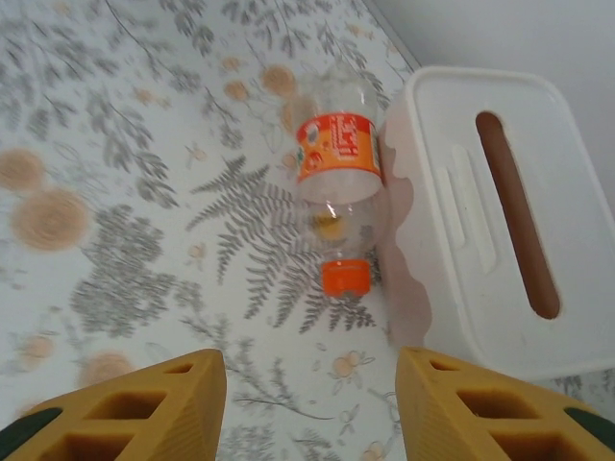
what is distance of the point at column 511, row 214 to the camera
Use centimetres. approximately 22.3 cm
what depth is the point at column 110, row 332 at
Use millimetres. approximately 227 mm
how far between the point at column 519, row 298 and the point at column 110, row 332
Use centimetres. approximately 23.5 cm
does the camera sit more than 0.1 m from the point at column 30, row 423 no
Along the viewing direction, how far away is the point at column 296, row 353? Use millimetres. approximately 248 mm
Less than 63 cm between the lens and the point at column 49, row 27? yes
